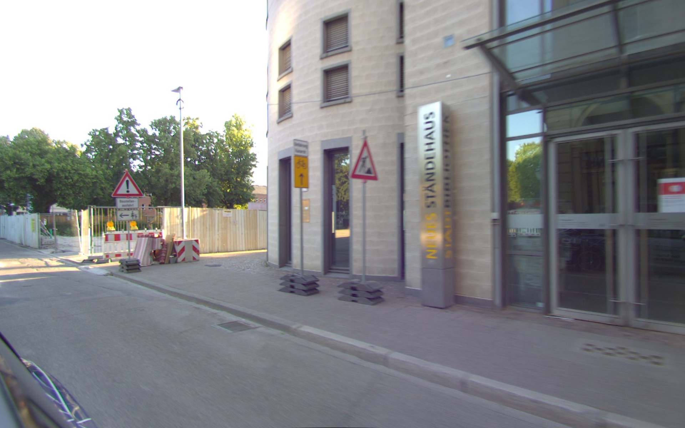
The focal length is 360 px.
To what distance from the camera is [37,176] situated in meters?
34.1

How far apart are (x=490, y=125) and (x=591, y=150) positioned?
5407 mm

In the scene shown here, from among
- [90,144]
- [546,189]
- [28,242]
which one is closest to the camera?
[546,189]

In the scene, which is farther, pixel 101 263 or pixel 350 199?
pixel 101 263

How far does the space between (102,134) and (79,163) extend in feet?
46.6

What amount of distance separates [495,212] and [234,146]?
68682mm

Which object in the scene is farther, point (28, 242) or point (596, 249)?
point (28, 242)

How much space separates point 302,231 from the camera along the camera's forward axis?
30.4ft

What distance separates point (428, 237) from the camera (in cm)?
637

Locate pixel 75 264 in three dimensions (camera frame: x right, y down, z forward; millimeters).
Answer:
(-9806, 1870, 13354)

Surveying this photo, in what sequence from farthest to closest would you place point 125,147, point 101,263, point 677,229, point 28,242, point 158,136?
point 158,136 → point 125,147 → point 28,242 → point 101,263 → point 677,229

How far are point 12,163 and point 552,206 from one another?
149ft

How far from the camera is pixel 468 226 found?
5.92 m

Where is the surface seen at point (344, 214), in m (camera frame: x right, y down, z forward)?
(0.19, 0.04, 8.82)

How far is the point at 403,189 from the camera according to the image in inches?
322

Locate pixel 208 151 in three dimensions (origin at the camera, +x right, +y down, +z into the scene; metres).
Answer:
(-22.32, -10.35, 61.74)

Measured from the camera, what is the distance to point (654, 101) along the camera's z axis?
19.6 feet

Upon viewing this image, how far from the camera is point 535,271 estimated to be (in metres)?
6.08

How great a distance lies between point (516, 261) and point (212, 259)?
11.1 m

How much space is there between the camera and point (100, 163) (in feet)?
142

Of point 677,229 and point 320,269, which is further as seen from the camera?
point 320,269

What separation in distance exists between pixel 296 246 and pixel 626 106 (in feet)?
27.1

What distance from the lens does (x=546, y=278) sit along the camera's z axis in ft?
17.6
